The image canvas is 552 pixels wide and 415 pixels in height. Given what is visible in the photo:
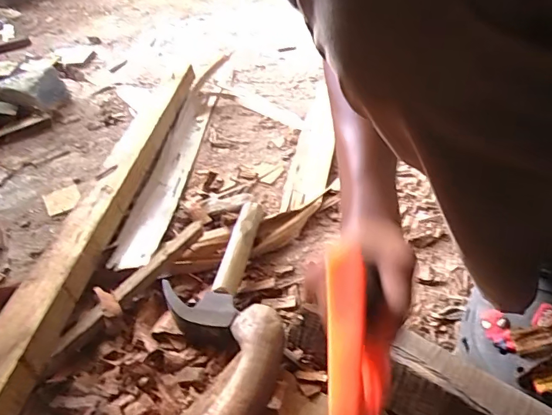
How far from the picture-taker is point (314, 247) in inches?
24.35

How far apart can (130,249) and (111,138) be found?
383 millimetres

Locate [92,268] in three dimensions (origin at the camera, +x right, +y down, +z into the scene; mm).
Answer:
(-234, 78, 580)

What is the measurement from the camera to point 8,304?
500 millimetres

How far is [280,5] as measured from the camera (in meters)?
1.97

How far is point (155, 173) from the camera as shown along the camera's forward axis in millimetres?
777

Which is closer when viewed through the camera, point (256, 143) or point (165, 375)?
point (165, 375)

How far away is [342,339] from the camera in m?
0.25

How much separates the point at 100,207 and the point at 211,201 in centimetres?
15.7

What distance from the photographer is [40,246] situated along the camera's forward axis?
2.198ft

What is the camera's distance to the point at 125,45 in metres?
1.52

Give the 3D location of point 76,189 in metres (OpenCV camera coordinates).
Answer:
(-0.341, -0.031, 0.775)

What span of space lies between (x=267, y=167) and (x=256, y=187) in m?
0.06

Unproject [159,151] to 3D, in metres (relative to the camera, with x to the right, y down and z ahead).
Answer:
(-0.208, -0.101, 0.815)

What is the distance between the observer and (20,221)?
717 millimetres

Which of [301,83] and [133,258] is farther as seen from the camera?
[301,83]

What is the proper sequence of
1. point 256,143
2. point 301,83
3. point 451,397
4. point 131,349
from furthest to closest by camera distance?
point 301,83, point 256,143, point 131,349, point 451,397

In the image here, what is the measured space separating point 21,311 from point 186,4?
1.64 m

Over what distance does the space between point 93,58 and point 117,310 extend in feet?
3.72

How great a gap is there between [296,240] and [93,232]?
0.885 ft

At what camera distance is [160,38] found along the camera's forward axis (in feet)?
5.05

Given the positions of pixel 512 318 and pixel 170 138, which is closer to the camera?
pixel 512 318

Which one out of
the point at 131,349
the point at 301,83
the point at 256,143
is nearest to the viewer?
the point at 131,349
